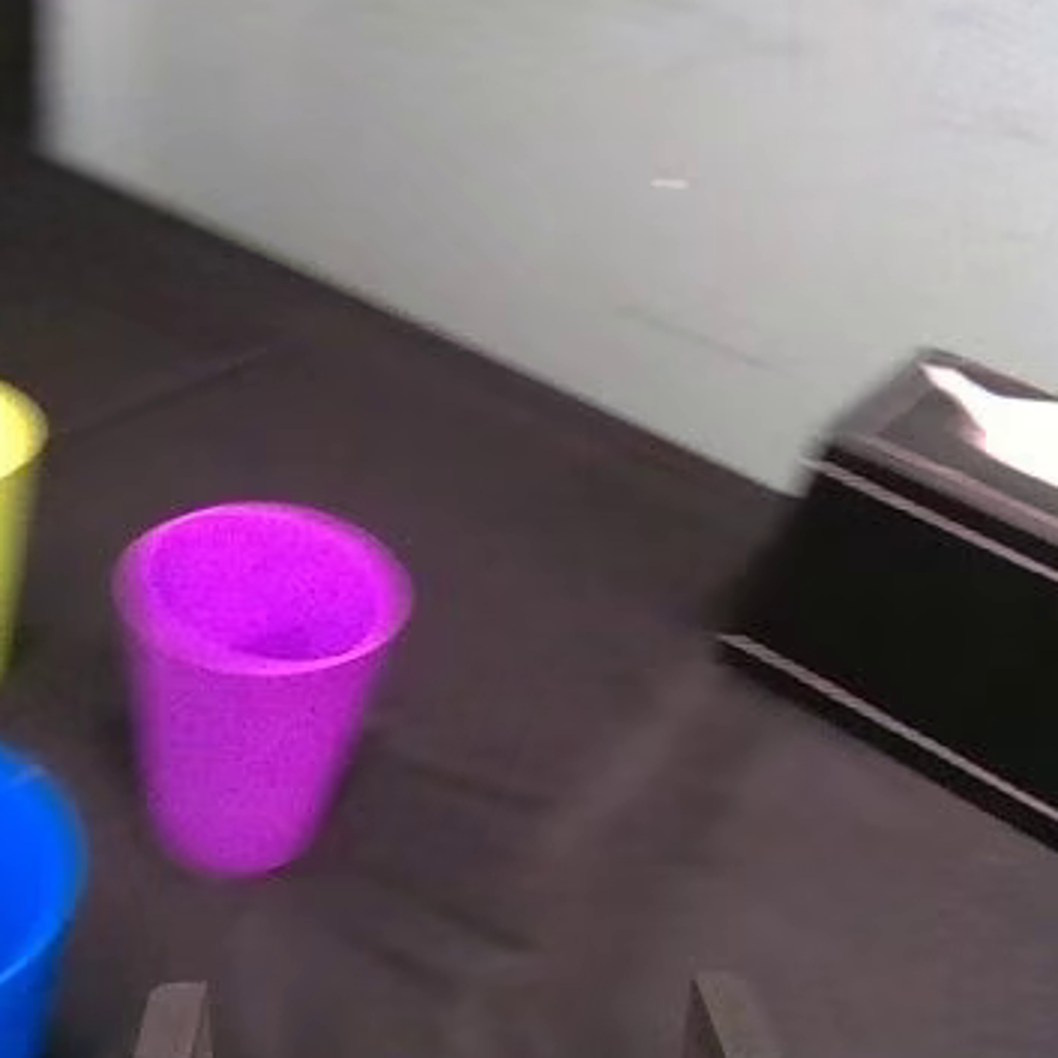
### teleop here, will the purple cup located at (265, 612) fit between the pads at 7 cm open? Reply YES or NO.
YES

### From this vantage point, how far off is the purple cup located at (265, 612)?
0.317 m

